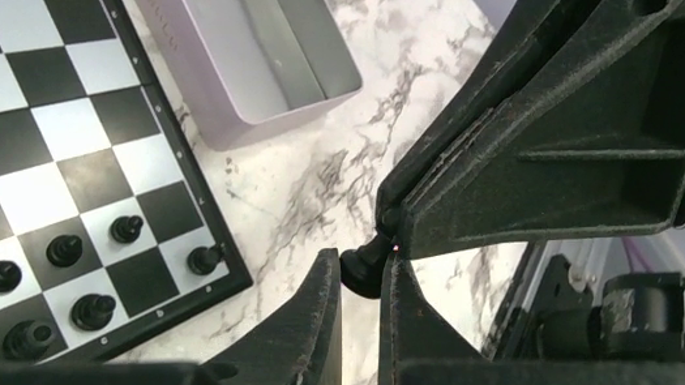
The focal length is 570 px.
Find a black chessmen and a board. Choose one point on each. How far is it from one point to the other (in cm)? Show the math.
Black chessmen: pixel (90, 312), depth ≈ 28.7 cm
Board: pixel (9, 142), depth ≈ 29.3 cm
Offset in the image plane ≈ 9.9 cm
Depth offset = 29.3 − 28.7 = 0.6 cm
Distance = √(offset in the image plane² + depth offset²) = √(9.9² + 0.6²) = 9.9 cm
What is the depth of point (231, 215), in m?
0.381
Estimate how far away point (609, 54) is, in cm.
13.0
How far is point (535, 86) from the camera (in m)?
0.136
